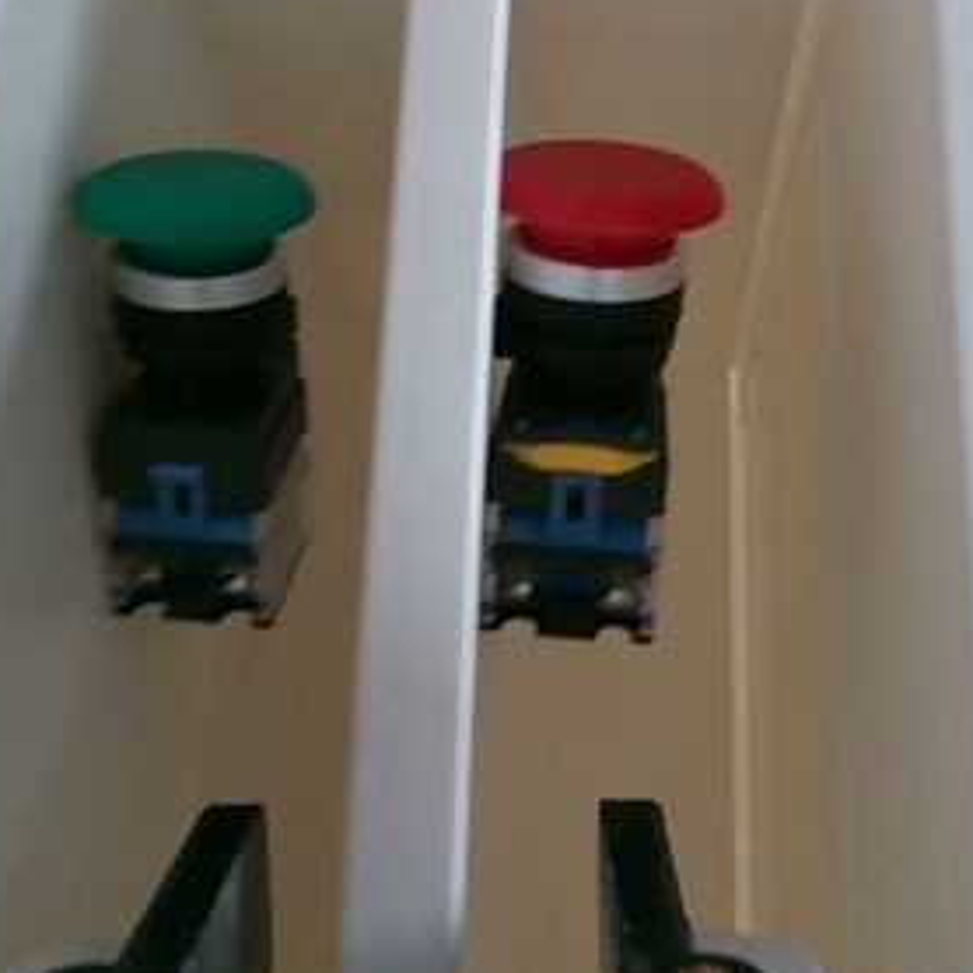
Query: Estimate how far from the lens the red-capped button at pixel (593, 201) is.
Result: 19.6 cm
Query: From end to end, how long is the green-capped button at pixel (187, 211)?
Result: 3.7 cm
